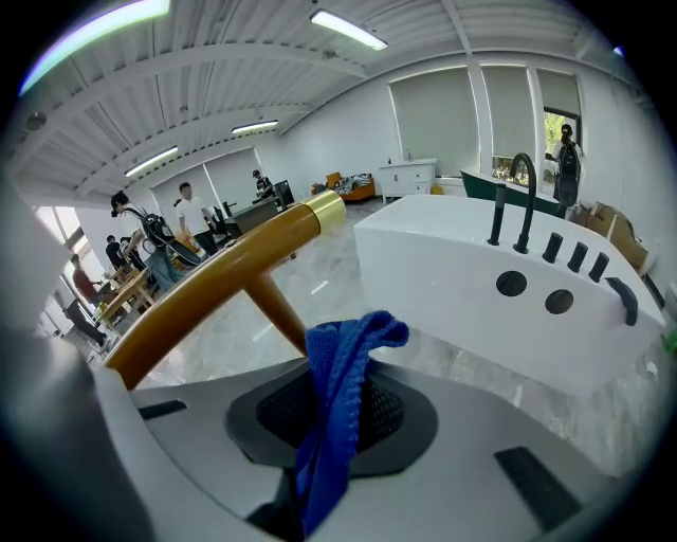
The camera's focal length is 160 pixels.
(1) Where along the depth axis is the blue knitted cloth at pixel (344, 361), counting from the camera?
Solution: Approximately 0.08 m
(2) Am I right that the surface at (336, 342) is closer to the camera than the surface at (234, 161), or not? (Y/N)
Solution: Y
(3) quick q: the surface at (324, 247) under 1 m from the cam? (Y/N)
Solution: N
(4) Please tell me the depth of the surface at (278, 165) as seen from the camera.
Solution: Approximately 4.53 m
(5) what is distance of the surface at (322, 304) to the camera
Solution: Approximately 1.22 m
(6) Tell me the distance between the surface at (224, 156) and the blue knitted cloth at pixel (344, 361).
Solution: Approximately 5.78 m
